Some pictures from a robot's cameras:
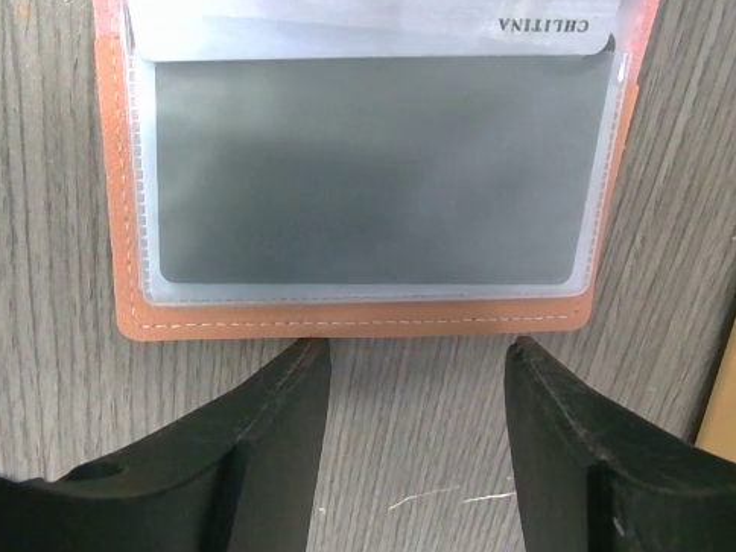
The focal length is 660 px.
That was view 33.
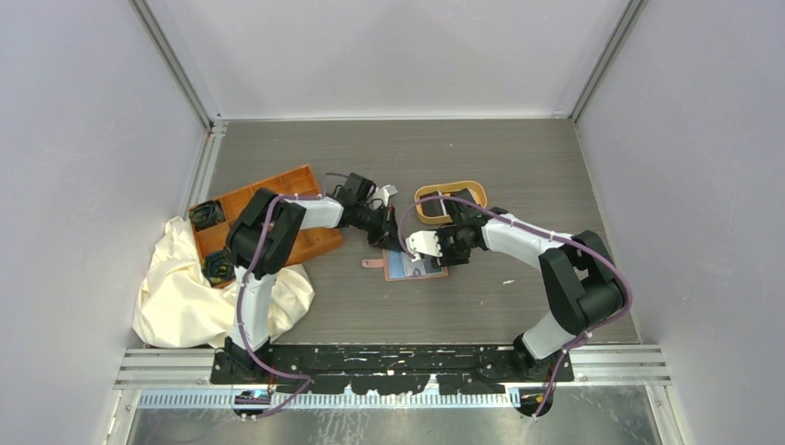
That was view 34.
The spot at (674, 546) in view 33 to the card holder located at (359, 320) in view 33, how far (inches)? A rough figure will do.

4

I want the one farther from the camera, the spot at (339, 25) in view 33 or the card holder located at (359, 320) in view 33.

card holder located at (359, 320) in view 33

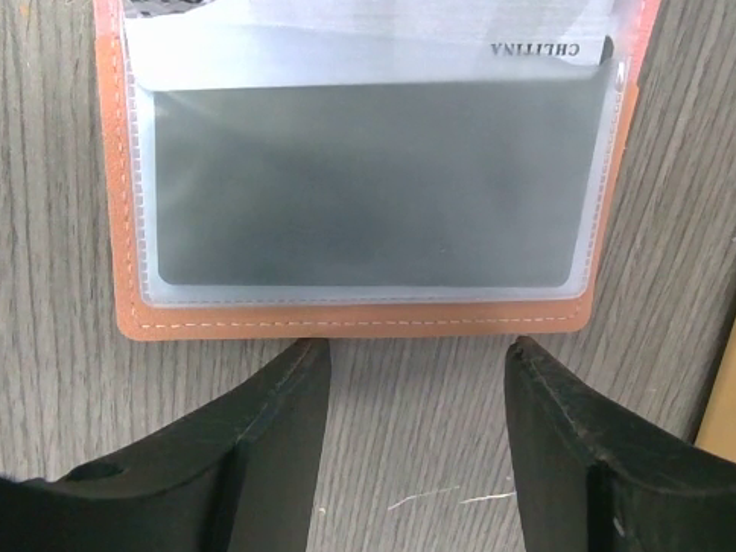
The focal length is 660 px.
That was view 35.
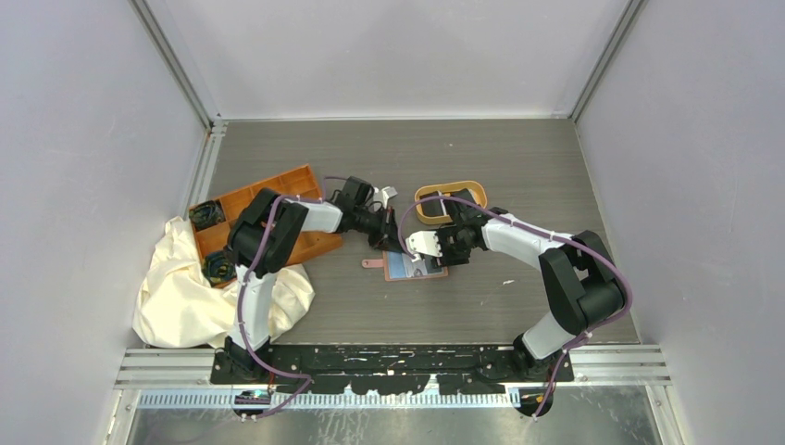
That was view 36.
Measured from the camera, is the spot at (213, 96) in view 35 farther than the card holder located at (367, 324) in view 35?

No.

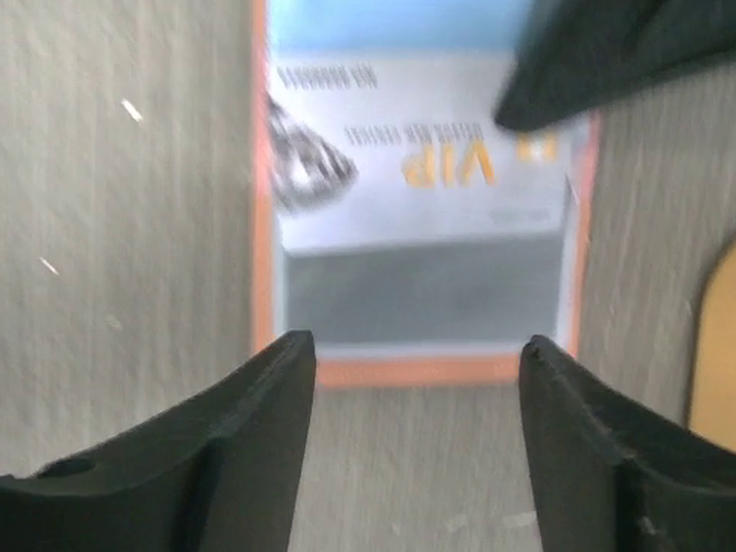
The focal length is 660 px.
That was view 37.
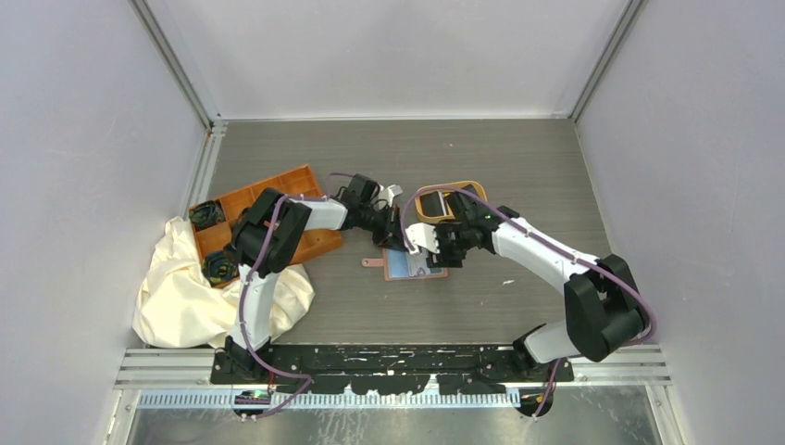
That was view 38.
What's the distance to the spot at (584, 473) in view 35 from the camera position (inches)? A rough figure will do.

3

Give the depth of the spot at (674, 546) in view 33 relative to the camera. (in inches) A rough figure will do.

2

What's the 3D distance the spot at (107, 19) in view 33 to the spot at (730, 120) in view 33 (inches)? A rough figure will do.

5

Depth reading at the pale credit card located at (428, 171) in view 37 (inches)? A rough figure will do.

8

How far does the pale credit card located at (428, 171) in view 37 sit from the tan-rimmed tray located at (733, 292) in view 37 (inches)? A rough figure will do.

4

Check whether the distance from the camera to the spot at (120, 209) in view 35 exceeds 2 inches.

Yes.

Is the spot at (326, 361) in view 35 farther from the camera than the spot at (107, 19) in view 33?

Yes.

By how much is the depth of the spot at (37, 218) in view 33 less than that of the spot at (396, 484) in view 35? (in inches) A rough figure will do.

2

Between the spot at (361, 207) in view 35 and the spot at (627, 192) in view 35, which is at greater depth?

spot at (627, 192) in view 35

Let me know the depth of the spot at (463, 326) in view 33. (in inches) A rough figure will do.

6

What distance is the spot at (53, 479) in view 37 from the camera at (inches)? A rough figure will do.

3

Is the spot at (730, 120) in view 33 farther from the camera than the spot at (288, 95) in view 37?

No.

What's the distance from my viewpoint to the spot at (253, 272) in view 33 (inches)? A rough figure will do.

5

